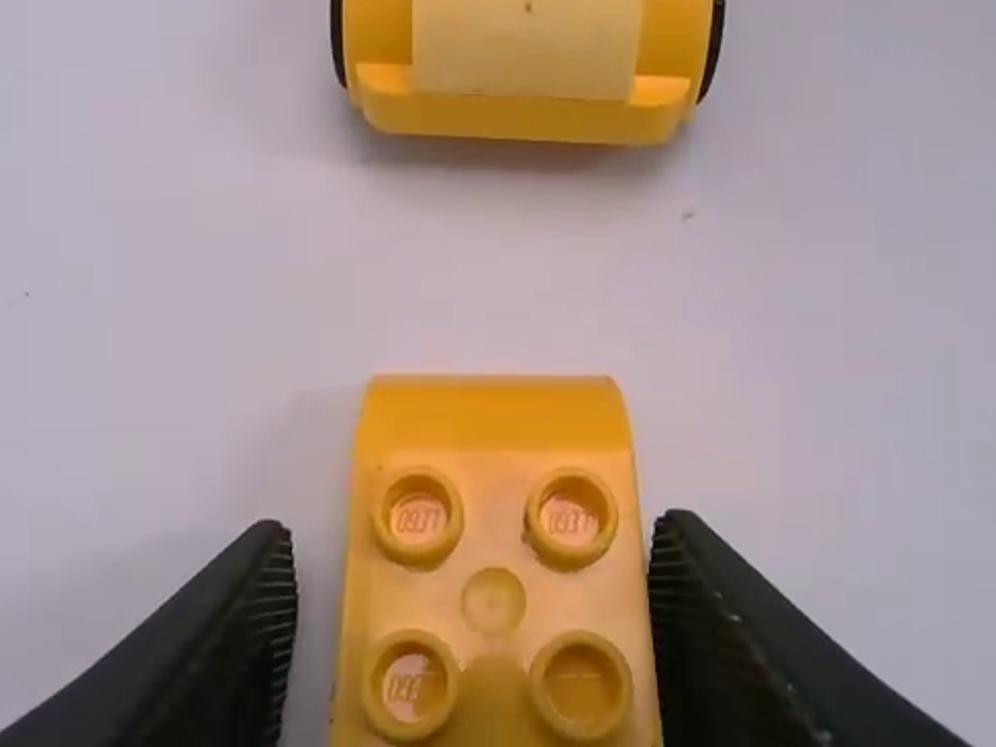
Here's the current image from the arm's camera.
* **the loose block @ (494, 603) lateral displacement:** 0.2cm to the right
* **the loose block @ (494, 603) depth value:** 8.0cm
